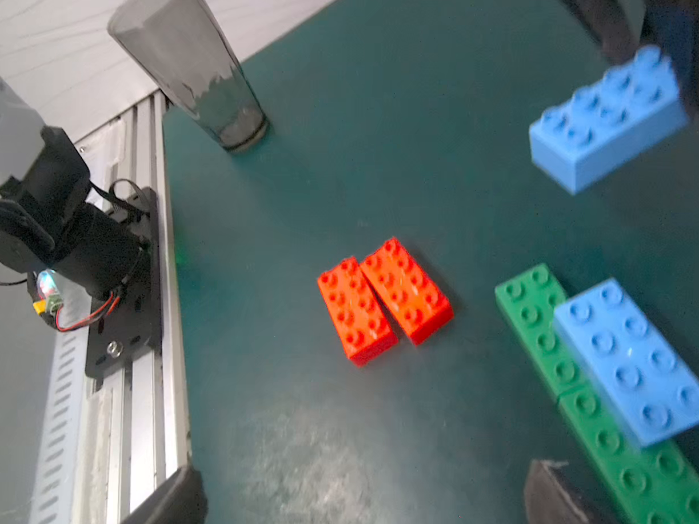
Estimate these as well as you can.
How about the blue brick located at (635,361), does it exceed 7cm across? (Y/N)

N

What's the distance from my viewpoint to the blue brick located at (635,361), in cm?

17.4cm.

